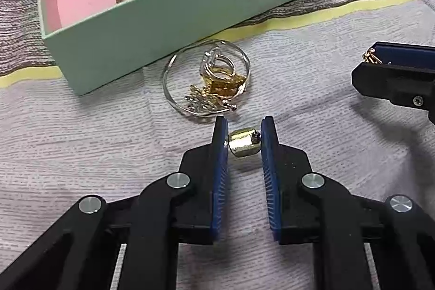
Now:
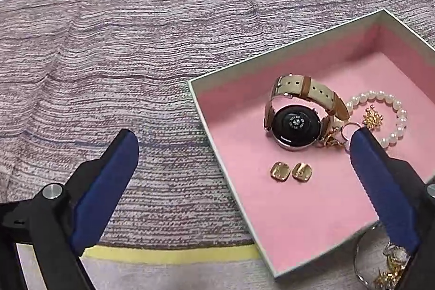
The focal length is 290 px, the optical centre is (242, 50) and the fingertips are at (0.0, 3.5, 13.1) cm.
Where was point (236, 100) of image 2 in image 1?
out of view
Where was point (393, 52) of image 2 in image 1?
out of view
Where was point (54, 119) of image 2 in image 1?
out of view
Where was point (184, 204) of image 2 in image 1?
[19, 36]
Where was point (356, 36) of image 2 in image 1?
out of view
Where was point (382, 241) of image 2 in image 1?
[198, 60]
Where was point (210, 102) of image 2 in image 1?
out of view
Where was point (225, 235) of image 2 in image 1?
[44, 56]
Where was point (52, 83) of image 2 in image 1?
out of view
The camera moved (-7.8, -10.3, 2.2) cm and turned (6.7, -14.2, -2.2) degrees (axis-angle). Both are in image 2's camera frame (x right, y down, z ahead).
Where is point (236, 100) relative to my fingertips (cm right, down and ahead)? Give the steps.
Same point in image 1: out of view, so can't triangulate
Depth by eye: about 23.9 cm
Right of the camera = (x - centre x) * depth / focal length = (236 - 242) * 23.9 / 290 = -0.5 cm
Down from the camera = (y - centre y) * depth / focal length = (100 - 50) * 23.9 / 290 = 4.1 cm
From the fingertips = (right, down, depth) - fingertips = (-0.5, 4.1, 23.9) - (0.0, 3.5, 13.1) = (-0.5, 0.6, 10.8) cm
Between the fingers? no
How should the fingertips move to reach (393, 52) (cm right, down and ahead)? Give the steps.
Same point in image 1: out of view, so can't triangulate
Depth by eye: about 26.3 cm
Right of the camera: about 15.1 cm
Down from the camera: about 0.2 cm
From the fingertips = (right, down, depth) - fingertips = (15.1, 0.2, 26.3) - (0.0, 3.5, 13.1) = (15.1, -3.3, 13.2) cm
Between the fingers? no
